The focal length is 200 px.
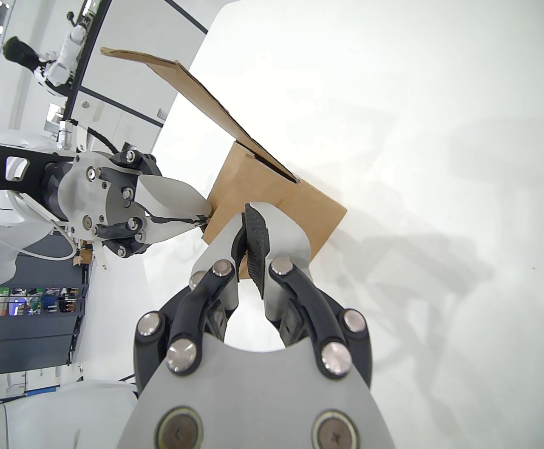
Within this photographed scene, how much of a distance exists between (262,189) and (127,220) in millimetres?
117

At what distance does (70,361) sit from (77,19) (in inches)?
228.94

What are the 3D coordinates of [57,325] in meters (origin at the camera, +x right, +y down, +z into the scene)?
(-3.639, 1.885, 3.398)

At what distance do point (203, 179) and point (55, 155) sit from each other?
8.04 inches

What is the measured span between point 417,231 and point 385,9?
0.213 metres

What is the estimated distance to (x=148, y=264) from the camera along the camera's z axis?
454 millimetres

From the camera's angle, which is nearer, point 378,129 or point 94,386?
point 378,129

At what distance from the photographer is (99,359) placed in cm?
272.7

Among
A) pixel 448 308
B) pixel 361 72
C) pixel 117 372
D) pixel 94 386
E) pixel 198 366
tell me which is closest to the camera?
pixel 198 366

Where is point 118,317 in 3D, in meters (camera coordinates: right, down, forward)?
(-1.793, 1.233, 2.488)

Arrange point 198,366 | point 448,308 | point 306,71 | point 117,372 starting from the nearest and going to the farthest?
point 198,366 < point 448,308 < point 306,71 < point 117,372

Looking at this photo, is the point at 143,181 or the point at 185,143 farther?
the point at 185,143

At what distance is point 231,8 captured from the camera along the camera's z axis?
0.407 m

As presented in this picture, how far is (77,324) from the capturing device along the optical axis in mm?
3689

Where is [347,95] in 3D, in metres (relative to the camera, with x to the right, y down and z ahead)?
(0.083, -0.120, 0.191)

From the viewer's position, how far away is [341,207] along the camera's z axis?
0.169 metres

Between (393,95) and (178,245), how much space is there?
375 millimetres

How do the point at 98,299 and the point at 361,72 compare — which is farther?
the point at 98,299

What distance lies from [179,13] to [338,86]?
2.362 ft

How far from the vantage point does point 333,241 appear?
178 mm

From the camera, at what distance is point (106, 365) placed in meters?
2.496

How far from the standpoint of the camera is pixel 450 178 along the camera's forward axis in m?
0.128

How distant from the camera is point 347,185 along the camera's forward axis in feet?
0.585
